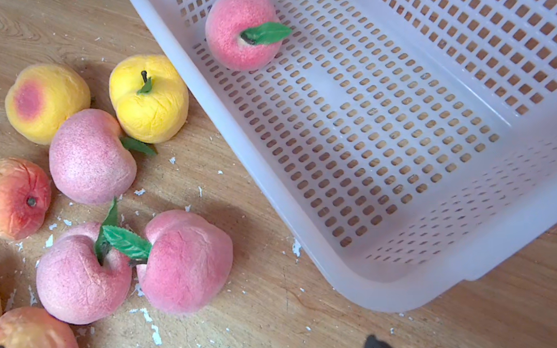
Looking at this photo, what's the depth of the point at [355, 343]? Roughly 308 millimeters from the viewpoint.
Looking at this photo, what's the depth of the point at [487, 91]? Roughly 378 millimeters from the viewpoint.
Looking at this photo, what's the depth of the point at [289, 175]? Roughly 348 millimeters from the viewpoint.
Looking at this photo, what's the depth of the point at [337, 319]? Roughly 313 millimeters from the viewpoint.
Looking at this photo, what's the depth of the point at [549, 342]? Roughly 320 millimeters from the viewpoint.
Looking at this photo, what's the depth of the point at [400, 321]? Roughly 316 millimeters from the viewpoint.
